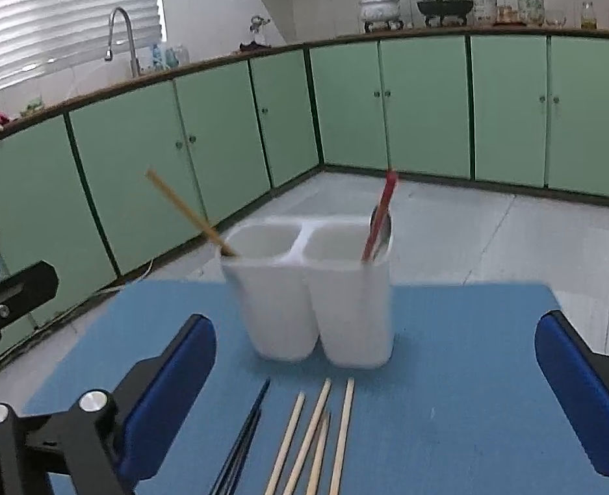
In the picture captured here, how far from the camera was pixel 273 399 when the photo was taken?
1.142ft

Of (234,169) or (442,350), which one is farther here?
(234,169)

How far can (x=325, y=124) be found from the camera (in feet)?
7.243

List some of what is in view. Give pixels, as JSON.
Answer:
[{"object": "red-tipped chopstick", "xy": [380, 214]}]

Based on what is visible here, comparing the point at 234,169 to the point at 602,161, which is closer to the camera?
the point at 602,161

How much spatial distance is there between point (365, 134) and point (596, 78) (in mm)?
1225

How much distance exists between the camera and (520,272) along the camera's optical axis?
1186mm

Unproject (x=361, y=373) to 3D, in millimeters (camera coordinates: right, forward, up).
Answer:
(49, 355, -118)

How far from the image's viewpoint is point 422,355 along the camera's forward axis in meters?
0.359

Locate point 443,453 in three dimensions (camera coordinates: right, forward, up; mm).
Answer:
(98, 263, -160)

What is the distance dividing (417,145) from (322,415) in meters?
1.791

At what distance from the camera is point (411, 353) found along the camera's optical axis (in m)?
0.364

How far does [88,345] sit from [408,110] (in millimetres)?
1769

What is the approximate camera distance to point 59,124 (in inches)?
47.09

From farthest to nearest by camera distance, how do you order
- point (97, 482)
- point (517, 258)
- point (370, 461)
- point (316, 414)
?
point (517, 258)
point (316, 414)
point (370, 461)
point (97, 482)

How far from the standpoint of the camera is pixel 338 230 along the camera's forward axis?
359mm

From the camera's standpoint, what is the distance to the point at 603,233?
4.057ft

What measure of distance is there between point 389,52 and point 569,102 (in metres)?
0.886
